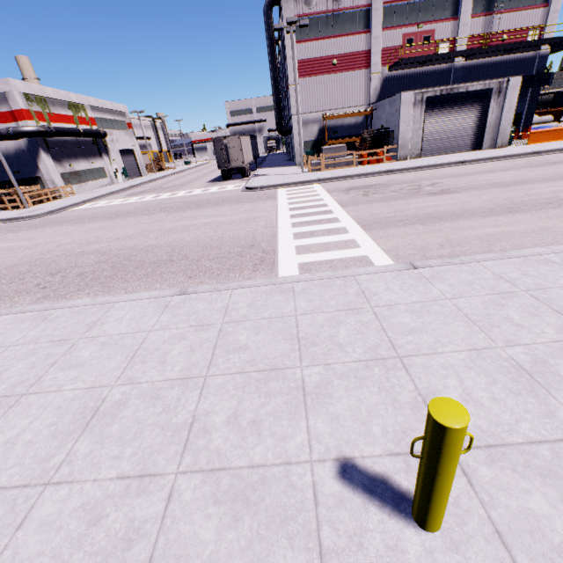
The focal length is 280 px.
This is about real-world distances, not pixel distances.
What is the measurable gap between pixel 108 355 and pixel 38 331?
7.20 ft

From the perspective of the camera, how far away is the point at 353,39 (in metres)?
26.4

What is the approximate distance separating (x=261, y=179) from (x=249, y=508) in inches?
927

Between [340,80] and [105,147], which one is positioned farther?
[105,147]

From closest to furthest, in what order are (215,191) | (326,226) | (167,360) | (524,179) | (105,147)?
(167,360) → (326,226) → (524,179) → (215,191) → (105,147)

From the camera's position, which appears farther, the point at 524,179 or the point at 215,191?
the point at 215,191

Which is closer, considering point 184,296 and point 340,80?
point 184,296

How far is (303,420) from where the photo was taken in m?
3.06

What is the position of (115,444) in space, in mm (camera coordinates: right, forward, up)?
(-1809, 3070, -1780)

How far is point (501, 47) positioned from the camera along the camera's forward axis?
2425 centimetres

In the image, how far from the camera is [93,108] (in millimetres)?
38625

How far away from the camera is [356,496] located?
2.37 metres

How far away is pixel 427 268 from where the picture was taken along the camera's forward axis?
5.86m

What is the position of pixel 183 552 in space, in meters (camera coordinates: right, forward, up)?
(-0.76, 2.17, -2.09)

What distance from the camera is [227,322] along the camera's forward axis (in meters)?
4.96

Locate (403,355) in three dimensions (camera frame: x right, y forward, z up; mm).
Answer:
(1619, 3740, -988)

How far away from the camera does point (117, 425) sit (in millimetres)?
3293

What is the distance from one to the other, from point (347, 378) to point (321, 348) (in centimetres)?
65

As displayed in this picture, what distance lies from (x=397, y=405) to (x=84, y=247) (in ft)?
43.1

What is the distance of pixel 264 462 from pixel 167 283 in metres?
5.75

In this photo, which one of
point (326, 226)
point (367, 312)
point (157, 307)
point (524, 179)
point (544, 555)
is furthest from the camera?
point (524, 179)

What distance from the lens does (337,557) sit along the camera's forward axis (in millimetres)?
2043

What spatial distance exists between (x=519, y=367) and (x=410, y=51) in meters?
34.1
